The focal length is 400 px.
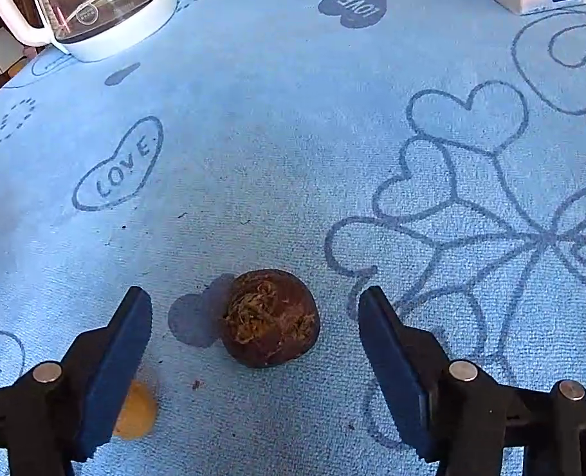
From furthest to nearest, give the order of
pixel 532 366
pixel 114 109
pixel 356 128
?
pixel 114 109 → pixel 356 128 → pixel 532 366

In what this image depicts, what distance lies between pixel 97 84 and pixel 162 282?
231 mm

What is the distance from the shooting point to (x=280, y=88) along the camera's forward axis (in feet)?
0.815

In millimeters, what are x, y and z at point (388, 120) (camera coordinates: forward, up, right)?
(212, 65, 55)

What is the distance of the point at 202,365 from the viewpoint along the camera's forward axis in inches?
6.26

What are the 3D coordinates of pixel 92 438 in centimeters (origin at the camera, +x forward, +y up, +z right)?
(6.7, -4.3, -4.0)

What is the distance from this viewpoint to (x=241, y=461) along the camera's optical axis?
0.438 feet

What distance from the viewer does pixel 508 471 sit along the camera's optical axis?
11.0 centimetres

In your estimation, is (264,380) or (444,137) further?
(444,137)

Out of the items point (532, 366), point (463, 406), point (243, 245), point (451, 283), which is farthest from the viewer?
point (243, 245)

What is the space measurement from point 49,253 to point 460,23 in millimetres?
333

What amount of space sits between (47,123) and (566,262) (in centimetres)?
38.5

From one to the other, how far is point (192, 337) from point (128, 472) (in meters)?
0.068

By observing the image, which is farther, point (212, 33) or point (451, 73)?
point (212, 33)

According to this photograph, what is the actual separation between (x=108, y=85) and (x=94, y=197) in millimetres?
134

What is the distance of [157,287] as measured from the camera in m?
0.185

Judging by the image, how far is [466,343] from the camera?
14.1 cm

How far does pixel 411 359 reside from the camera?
0.279ft

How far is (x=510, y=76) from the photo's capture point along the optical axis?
21.1 centimetres

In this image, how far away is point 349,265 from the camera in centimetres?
17.2

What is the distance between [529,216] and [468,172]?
3.9 cm

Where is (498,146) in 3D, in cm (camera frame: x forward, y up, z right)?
(18.6, 4.5, 11.0)

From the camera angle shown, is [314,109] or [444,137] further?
[314,109]
